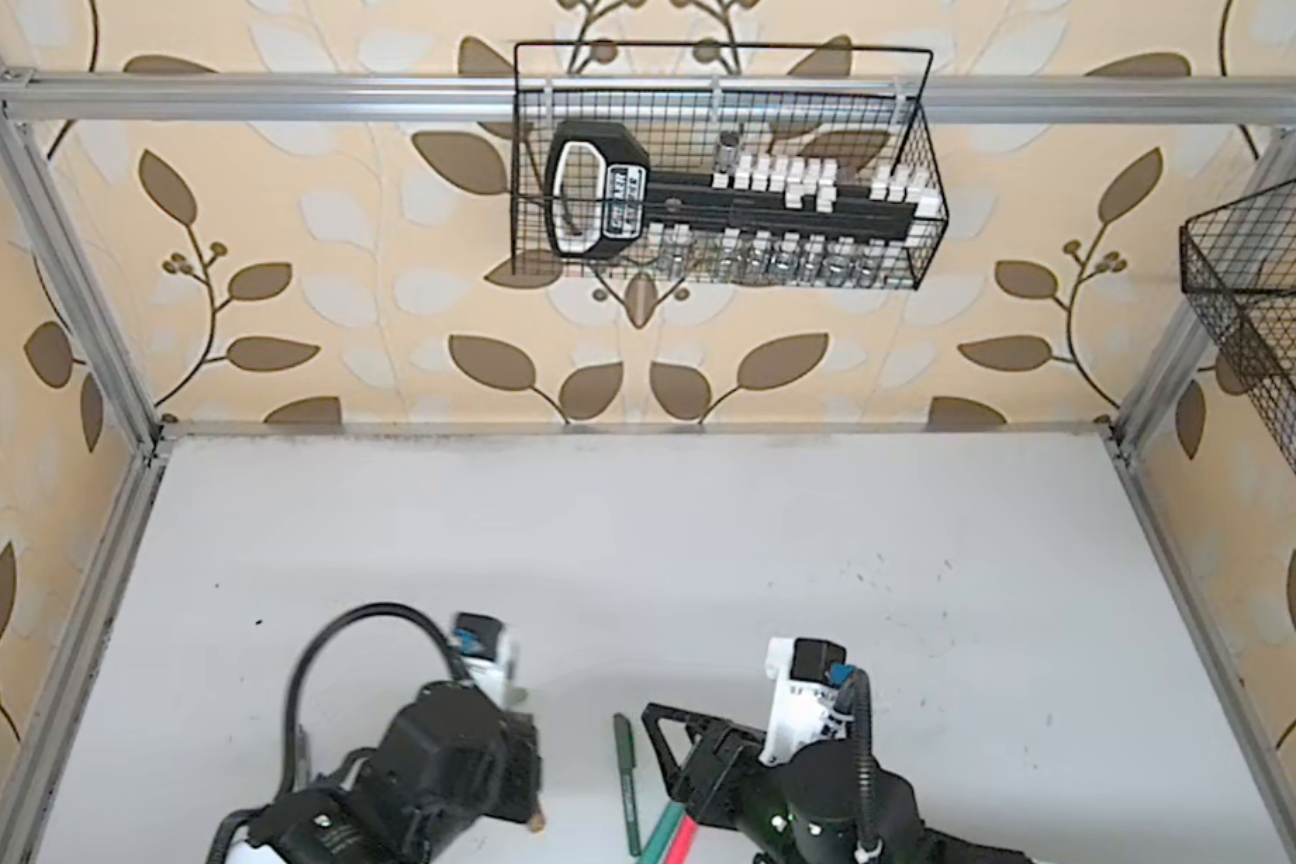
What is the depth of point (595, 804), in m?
0.933
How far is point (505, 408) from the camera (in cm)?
124.5
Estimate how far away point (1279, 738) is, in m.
1.009
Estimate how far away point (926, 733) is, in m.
0.985
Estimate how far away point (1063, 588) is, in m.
1.086
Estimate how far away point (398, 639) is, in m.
0.732
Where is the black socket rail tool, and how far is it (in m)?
(760, 218), 0.844 m
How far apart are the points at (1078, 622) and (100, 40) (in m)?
1.083
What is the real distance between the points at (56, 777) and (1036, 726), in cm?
92.6
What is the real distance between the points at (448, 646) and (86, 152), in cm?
66.0
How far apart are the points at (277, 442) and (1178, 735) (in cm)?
100.5
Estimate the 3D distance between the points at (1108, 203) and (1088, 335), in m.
0.170
